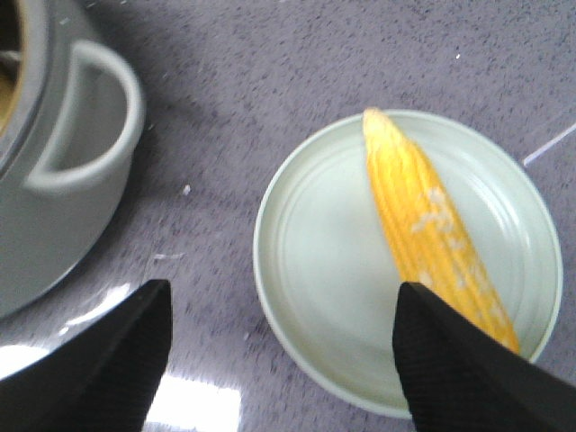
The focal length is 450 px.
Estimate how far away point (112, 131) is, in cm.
24.5
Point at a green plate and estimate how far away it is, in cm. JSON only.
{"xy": [325, 270], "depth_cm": 29.8}
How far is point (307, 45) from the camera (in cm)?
35.0
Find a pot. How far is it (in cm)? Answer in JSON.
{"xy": [70, 132], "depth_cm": 19.9}
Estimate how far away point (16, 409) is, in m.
0.062
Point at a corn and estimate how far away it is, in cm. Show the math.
Location: (435, 254)
Opposite edges: (393, 254), (461, 221)
Apparent span = √((461 − 393)² + (254 − 221)²) = 76 px
Actual span ≈ 4.5 cm
Depth = focal length × actual span / apparent span = 450 × 4.5 / 76 = 26.6 cm
